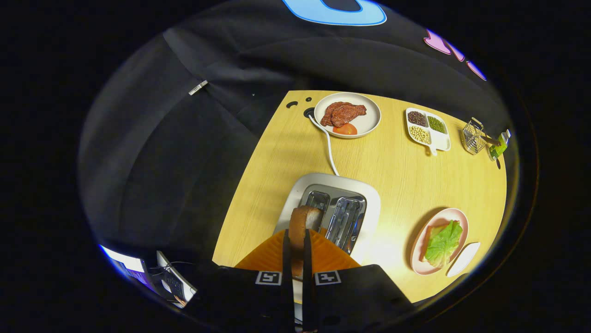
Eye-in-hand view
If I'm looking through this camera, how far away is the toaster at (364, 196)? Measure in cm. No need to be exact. The camera is 17 centimetres from the toaster at (364, 196).
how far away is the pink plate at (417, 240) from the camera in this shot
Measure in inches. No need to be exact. Depth: 9 inches.
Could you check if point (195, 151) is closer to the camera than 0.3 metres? Nope
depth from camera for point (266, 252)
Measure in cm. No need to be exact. It's 10 centimetres away.
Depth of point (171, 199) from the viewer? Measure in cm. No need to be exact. The depth is 52 centimetres.
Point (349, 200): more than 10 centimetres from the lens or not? Yep
